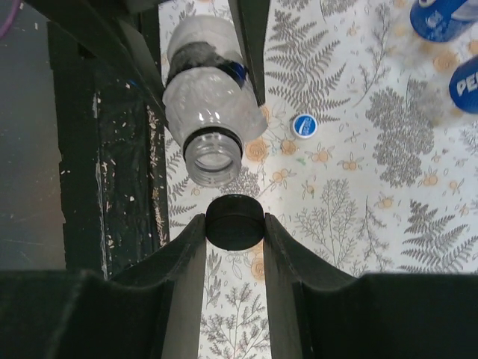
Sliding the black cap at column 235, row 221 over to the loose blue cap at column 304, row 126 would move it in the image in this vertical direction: up.
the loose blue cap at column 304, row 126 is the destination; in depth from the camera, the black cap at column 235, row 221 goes farther
